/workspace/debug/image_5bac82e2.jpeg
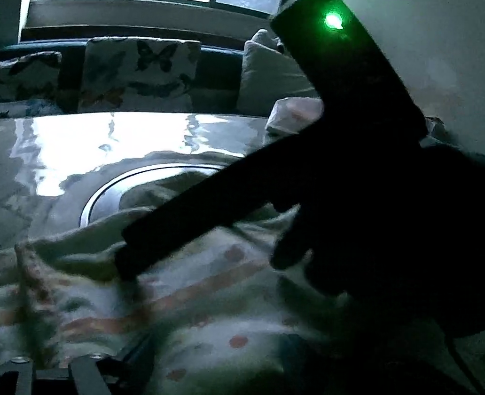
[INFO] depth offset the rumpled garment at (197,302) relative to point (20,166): -154 mm
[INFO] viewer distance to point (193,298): 179 mm
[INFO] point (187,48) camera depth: 1769 mm
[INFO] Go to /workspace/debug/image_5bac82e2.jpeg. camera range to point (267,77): 1991 mm
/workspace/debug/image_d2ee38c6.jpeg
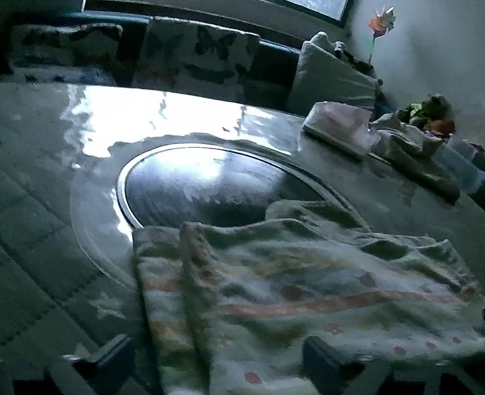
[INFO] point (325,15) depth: 2721 mm
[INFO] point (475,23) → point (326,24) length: 1345 mm
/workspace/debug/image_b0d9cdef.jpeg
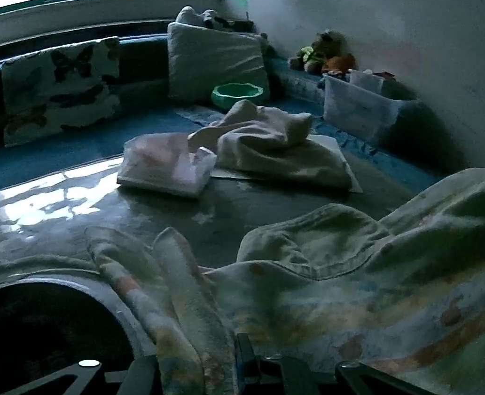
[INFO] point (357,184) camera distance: 546 mm
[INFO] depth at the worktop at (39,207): 417 mm
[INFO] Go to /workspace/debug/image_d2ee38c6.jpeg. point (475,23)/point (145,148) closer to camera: point (145,148)
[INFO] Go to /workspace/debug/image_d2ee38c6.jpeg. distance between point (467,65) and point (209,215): 2151 mm
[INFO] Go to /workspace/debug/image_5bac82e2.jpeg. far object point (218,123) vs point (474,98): point (474,98)
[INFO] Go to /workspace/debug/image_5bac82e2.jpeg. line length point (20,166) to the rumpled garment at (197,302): 284 mm
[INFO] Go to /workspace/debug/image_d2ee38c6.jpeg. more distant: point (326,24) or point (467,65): point (326,24)
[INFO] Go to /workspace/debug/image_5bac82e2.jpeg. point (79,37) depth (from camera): 1831 mm
